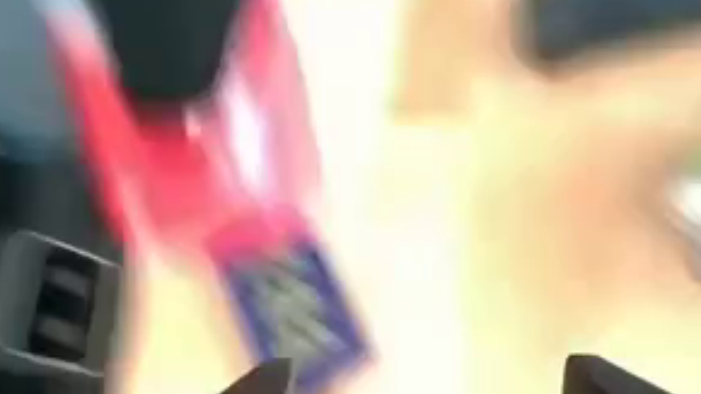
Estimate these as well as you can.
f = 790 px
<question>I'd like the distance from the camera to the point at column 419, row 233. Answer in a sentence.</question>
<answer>The distance from the camera to the point at column 419, row 233 is 0.268m.</answer>
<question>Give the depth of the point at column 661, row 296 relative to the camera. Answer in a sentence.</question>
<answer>In camera coordinates, the point at column 661, row 296 has a depth of 0.229m.</answer>
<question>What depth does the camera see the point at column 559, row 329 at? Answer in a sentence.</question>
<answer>From the lens, the point at column 559, row 329 is about 0.237m away.</answer>
